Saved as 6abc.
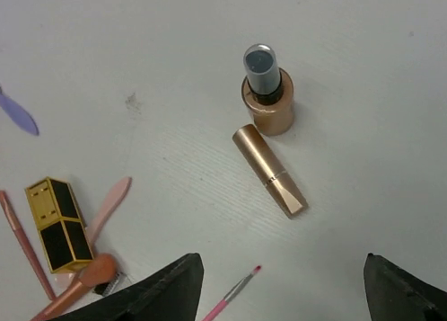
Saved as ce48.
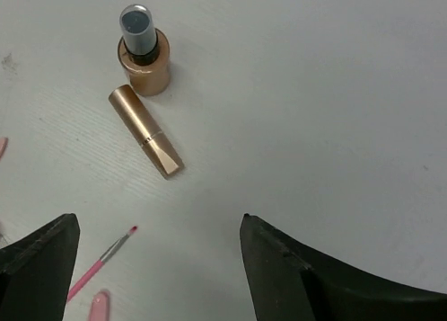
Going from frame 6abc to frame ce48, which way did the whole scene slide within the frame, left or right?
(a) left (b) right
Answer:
a
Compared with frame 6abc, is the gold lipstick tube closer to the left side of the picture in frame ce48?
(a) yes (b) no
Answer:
a
